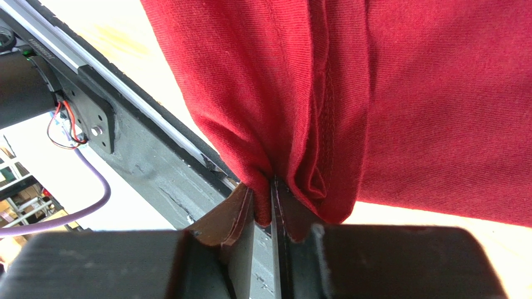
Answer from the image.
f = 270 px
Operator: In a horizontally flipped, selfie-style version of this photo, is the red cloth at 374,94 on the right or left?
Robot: Left.
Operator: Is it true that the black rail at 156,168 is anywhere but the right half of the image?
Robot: Yes.
